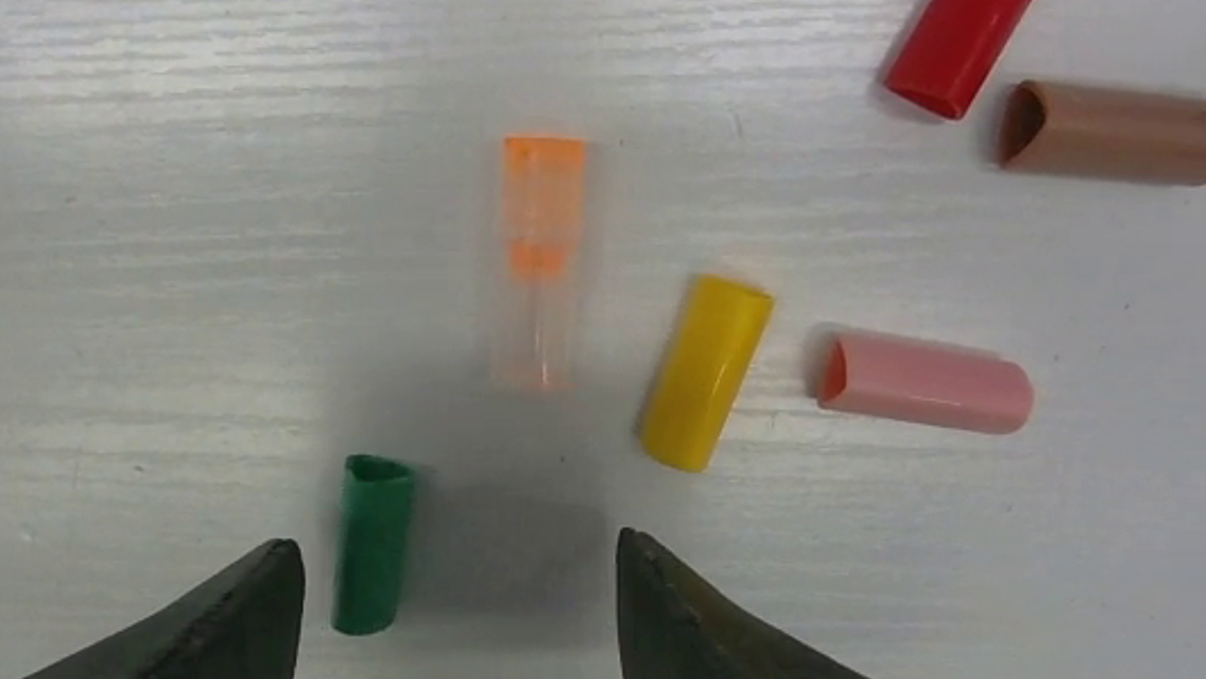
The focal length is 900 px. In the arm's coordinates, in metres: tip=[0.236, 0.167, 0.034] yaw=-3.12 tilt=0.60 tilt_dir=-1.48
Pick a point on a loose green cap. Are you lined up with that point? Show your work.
Loose green cap: at (372, 544)
Where the gripper would land if lowered straight down: (462, 533)
Error right in the image: about -0.015 m
Error up in the image: about 0.000 m
Image right, in the arm's axes = (cos(yaw), sin(yaw)) = (cos(-3.12), sin(-3.12)) = (-1.000, -0.022)
Image up, in the arm's axes = (-sin(yaw), cos(yaw)) = (0.022, -1.000)
Move = error right * image right + error up * image up = -0.015 * (-1.000, -0.022) + 0.000 * (0.022, -1.000) = (0.015, 0.000) m
New position = tip + move = (0.236, 0.167) + (0.015, 0.000) = (0.251, 0.167) m
Length of the move = sqrt(0.015^2 + 0.000^2) = 0.015 m
Lined up (within 0.02 m)? 0.015 < 0.02, so yes
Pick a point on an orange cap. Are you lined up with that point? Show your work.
Orange cap: at (539, 261)
Where the gripper would land if lowered straight down: (462, 533)
Error right in the image: about 0.014 m
Error up in the image: about 0.048 m
Image right, in the arm's axes = (cos(yaw), sin(yaw)) = (cos(-3.12), sin(-3.12)) = (-1.000, -0.022)
Image up, in the arm's axes = (-sin(yaw), cos(yaw)) = (0.022, -1.000)
Move = error right * image right + error up * image up = 0.014 * (-1.000, -0.022) + 0.048 * (0.022, -1.000) = (-0.013, -0.048) m
New position = tip + move = (0.236, 0.167) + (-0.013, -0.048) = (0.223, 0.119) m
Length of the move = sqrt((-0.013)^2 + (-0.048)^2) = 0.050 m
Lined up (within 0.02 m)? 0.050 >= 0.02, so no
